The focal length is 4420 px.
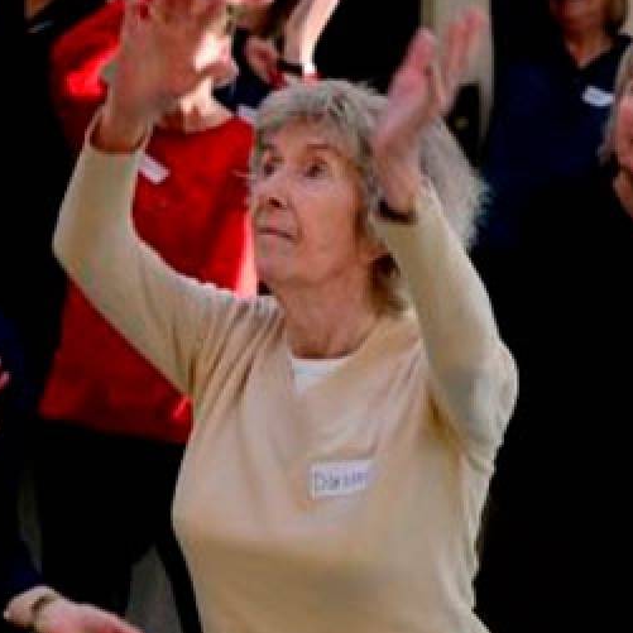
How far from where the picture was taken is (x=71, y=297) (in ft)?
26.5

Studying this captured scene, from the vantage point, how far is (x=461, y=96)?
13.8 m

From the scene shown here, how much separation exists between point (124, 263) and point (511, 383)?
1.72 ft

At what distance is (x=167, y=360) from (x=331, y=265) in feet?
1.12

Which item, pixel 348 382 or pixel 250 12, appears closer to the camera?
pixel 348 382

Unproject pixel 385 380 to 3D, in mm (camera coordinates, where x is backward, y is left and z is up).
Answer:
(-5345, -84, -78)

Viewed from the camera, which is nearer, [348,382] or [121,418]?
[348,382]

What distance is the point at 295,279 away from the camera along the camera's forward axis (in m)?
5.38

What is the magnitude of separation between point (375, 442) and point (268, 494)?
144 mm

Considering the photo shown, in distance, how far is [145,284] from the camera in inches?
220

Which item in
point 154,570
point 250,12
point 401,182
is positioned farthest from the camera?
point 154,570

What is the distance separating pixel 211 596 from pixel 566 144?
4.17 meters

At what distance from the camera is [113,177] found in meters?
5.31

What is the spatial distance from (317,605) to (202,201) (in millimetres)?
2717

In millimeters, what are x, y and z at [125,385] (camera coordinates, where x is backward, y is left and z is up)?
(-7782, 336, -122)

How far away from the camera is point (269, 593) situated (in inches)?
204

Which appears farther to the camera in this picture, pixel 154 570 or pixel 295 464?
pixel 154 570

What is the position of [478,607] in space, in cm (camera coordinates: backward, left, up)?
(-688, -25, -45)

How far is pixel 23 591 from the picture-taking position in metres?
6.06

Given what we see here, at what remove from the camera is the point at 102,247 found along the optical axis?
17.9ft

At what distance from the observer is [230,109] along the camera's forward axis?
8481 millimetres

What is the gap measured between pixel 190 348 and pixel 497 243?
10.1ft

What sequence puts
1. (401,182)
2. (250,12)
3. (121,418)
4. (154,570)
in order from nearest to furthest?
(401,182) < (121,418) < (250,12) < (154,570)
